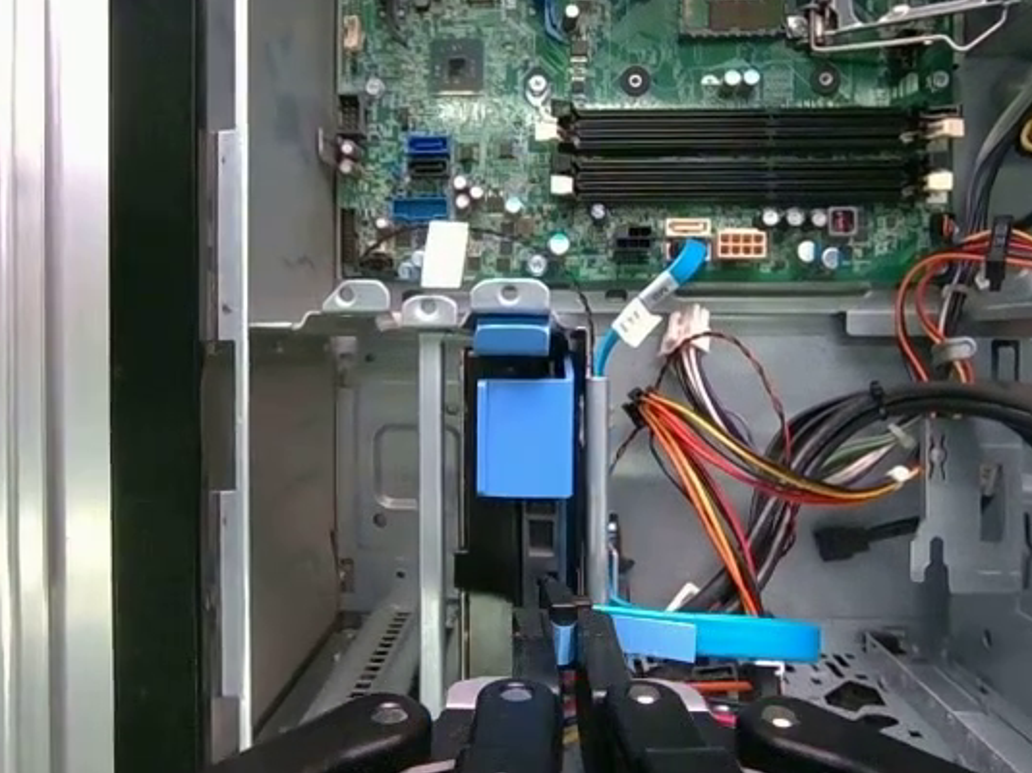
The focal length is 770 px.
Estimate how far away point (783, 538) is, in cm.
25.7
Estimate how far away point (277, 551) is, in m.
0.241
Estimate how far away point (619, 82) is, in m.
0.303
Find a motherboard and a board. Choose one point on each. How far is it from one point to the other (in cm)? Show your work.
Motherboard: at (588, 78), depth ≈ 30.4 cm
Board: at (451, 68), depth ≈ 30.6 cm
Difference across the image ≈ 5.5 cm
Depth difference = 30.6 - 30.4 = 0.2 cm
Straight-line distance = √(difference across the image² + depth difference²) = √(5.5² + 0.2²) = 5.5 cm
